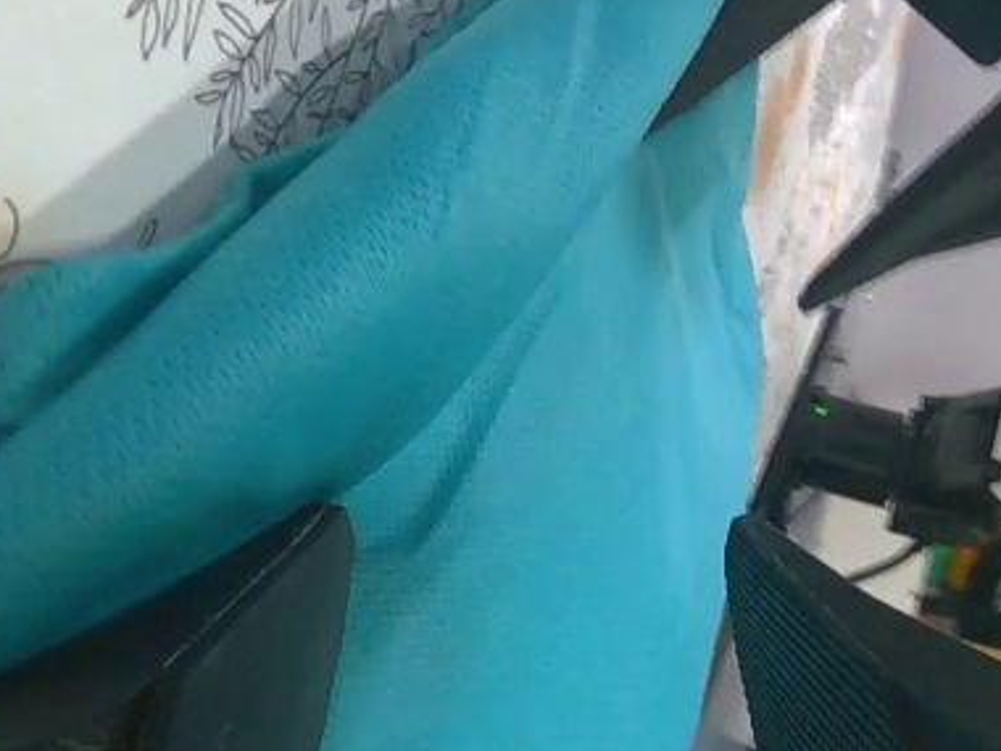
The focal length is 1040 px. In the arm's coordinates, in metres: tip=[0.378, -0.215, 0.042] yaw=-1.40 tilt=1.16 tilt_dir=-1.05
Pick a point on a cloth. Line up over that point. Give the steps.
Cloth: pixel (459, 320)
Going straight down, the gripper lands at: (385, 489)
Gap right in the image: about 0.006 m
Gap up in the image: about 0.029 m
Image right, in the arm's axes = (cos(yaw), sin(yaw)) = (cos(-1.40), sin(-1.40)) = (0.170, -0.985)
Image up, in the arm's axes = (-sin(yaw), cos(yaw)) = (0.985, 0.170)
Move = gap right * image right + gap up * image up = 0.006 * (0.170, -0.985) + 0.029 * (0.985, 0.170) = (0.030, -0.001) m
Target = tip + move = (0.378, -0.215) + (0.030, -0.001) = (0.408, -0.216) m
Distance to move = sqrt(0.030^2 + (-0.001)^2) = 0.030 m
Lined up to begin with (within 0.02 m)? 0.030 >= 0.02, so no
